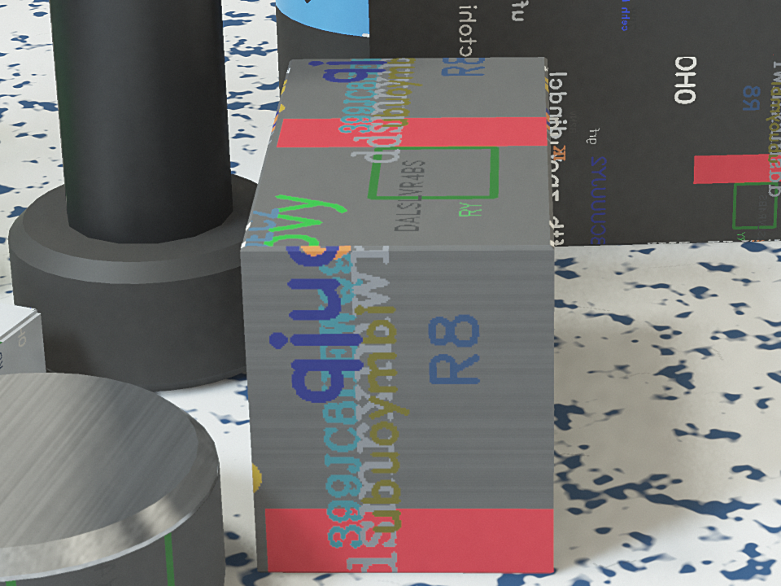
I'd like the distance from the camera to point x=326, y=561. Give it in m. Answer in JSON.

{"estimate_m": 0.526}

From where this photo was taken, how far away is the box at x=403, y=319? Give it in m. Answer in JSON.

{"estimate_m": 0.502}

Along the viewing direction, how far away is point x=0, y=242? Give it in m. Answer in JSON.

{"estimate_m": 0.700}

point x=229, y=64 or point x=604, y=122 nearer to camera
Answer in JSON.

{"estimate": "point x=604, y=122"}

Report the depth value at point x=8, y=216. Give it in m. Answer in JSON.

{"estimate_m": 0.717}

